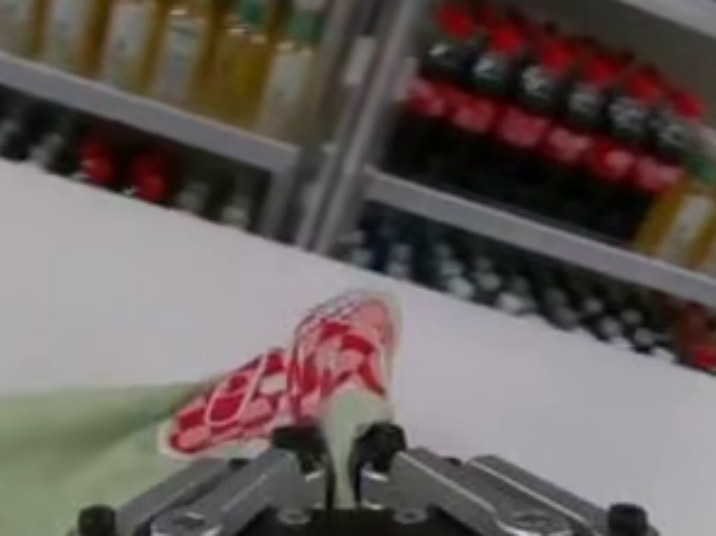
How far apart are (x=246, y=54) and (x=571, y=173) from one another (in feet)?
1.579

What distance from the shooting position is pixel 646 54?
141.4cm

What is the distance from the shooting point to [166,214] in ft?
1.933

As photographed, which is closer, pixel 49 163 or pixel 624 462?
pixel 624 462

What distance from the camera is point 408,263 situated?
1.267m

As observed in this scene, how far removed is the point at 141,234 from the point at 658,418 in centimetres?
40.3

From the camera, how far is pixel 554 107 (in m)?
1.119

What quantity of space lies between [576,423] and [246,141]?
61.8cm

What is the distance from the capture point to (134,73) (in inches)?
39.80

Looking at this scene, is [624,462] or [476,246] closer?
[624,462]

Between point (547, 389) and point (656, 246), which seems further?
point (656, 246)

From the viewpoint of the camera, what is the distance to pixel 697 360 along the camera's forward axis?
1.285m

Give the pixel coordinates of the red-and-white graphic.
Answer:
[292, 374]

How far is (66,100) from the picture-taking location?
98.9cm

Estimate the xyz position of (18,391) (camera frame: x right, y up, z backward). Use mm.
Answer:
(-165, -60, -377)

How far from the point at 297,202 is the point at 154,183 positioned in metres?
0.205

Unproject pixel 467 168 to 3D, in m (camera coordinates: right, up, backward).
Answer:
(0.150, 0.140, -1.138)

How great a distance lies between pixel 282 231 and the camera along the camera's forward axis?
3.547 feet
